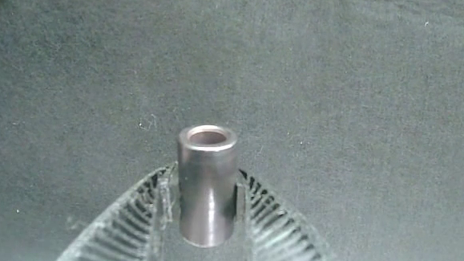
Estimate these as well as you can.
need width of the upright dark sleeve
1.8 cm.
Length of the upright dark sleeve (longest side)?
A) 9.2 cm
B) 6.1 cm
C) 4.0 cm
C
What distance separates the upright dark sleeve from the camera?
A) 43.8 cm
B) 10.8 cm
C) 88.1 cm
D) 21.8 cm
B
